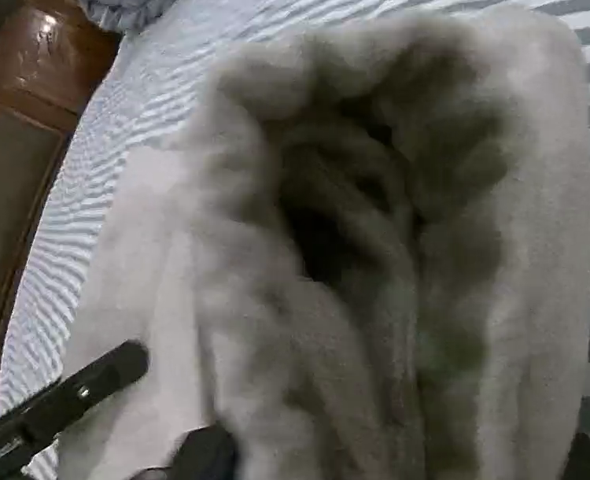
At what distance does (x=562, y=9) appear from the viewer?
13.6cm

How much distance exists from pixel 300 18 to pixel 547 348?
28.2cm

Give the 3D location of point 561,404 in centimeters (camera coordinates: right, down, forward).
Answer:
(5.0, 3.2, 7.8)

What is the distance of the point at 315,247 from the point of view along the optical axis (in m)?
0.124

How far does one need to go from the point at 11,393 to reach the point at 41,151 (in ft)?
1.971

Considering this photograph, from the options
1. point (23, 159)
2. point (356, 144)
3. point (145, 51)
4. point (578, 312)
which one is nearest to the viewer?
point (578, 312)

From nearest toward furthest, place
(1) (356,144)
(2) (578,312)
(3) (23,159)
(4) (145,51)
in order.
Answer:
1. (2) (578,312)
2. (1) (356,144)
3. (4) (145,51)
4. (3) (23,159)

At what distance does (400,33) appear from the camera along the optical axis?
100 millimetres

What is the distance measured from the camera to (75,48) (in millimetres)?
1087

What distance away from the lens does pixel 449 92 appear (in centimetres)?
10.4

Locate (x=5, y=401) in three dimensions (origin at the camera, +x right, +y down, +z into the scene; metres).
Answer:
(-0.533, 0.271, 0.720)

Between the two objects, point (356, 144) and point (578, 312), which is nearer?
point (578, 312)

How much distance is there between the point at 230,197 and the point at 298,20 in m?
0.242

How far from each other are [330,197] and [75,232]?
1.799 feet

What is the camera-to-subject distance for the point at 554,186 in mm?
86

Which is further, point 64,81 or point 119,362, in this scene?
point 64,81

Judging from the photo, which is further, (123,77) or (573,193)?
(123,77)

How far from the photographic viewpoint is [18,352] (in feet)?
2.287

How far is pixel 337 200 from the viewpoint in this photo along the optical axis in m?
0.119

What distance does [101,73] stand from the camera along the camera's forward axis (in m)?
1.125

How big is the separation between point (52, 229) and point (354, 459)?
834 millimetres

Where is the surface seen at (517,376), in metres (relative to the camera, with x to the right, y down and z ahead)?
(0.041, 0.026, 0.081)

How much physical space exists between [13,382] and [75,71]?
769 mm
